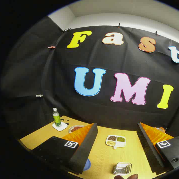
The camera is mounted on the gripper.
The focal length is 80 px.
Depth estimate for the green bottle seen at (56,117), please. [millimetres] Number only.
685
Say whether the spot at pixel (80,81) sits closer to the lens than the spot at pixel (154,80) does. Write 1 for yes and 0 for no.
0
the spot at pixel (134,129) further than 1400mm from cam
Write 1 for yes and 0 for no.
0
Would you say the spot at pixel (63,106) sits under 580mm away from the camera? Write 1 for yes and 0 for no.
0
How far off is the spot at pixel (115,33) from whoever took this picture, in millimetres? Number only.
703
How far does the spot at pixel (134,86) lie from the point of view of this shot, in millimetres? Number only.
688
